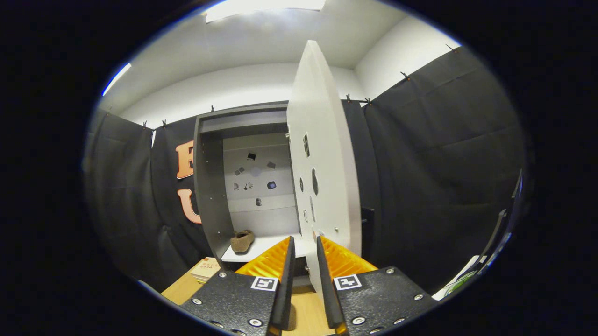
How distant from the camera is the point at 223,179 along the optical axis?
672mm

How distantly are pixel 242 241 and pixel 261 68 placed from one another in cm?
199.4

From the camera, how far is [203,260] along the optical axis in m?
0.632

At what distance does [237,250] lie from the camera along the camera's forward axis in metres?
0.438

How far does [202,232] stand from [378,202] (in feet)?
4.064

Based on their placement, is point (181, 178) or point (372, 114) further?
point (372, 114)

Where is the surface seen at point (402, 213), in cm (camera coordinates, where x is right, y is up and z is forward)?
(64.7, -29.3, 82.3)

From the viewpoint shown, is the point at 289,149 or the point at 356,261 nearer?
the point at 356,261

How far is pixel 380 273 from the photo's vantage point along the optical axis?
0.200ft

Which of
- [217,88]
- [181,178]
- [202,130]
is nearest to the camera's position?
[202,130]

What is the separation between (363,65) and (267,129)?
190.4 centimetres

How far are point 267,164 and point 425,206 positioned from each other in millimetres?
941

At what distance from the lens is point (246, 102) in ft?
4.182

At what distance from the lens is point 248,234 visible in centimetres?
57.1

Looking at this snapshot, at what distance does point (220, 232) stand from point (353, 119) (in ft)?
3.816

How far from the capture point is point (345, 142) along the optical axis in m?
0.146

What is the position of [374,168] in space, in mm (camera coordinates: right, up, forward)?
(500, 48, 1003)

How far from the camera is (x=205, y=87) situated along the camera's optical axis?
1.197 meters

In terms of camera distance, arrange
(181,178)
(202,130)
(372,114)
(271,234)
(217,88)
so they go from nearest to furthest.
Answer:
1. (202,130)
2. (271,234)
3. (181,178)
4. (372,114)
5. (217,88)

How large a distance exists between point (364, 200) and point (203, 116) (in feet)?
3.367

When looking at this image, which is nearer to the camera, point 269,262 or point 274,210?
point 269,262

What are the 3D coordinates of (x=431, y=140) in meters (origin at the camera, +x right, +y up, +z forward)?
(0.736, 0.224, 0.632)

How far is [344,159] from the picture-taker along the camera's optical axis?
145 mm
